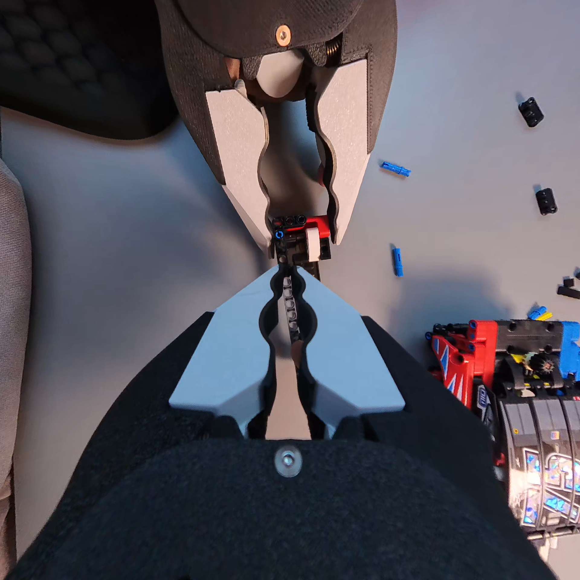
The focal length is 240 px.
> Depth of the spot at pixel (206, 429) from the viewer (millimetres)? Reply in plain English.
Its depth is about 59 mm.
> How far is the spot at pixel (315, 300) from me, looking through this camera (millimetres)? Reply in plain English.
Approximately 104 mm.
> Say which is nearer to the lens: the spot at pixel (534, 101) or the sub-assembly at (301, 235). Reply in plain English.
That would be the sub-assembly at (301, 235).
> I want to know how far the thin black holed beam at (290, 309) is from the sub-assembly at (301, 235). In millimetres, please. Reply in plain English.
Approximately 53 mm.
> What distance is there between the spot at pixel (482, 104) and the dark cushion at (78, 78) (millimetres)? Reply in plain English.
It comes to 303 mm.
